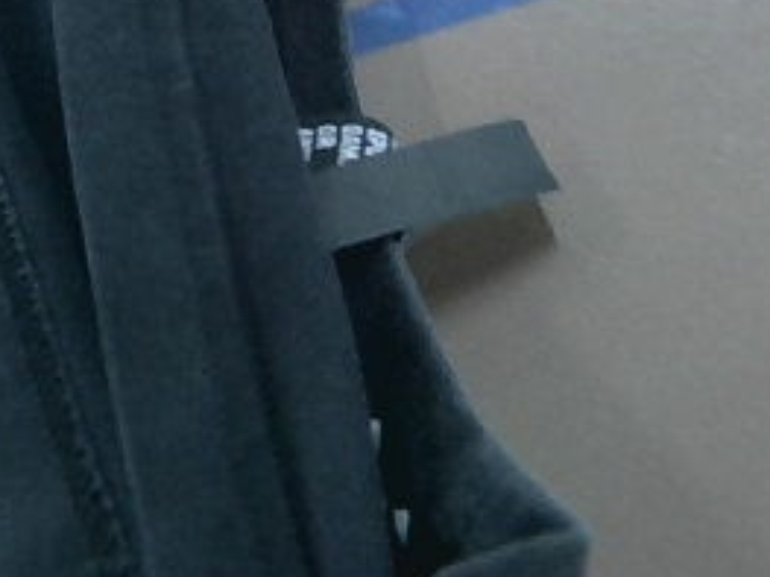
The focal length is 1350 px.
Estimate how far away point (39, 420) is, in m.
0.195
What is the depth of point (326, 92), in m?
0.232
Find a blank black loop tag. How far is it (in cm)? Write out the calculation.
Position in the image: (481, 168)
Endpoints: (424, 146), (443, 220)
Size in the image = sqrt((443 - 424)**2 + (220 - 146)**2) = 76 px
Physical size ~ 1.2 cm
Distance from the camera = focal length * physical size / size in the image = 1350 * 1.2 / 76 = 21.3 cm
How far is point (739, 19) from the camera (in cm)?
23.3
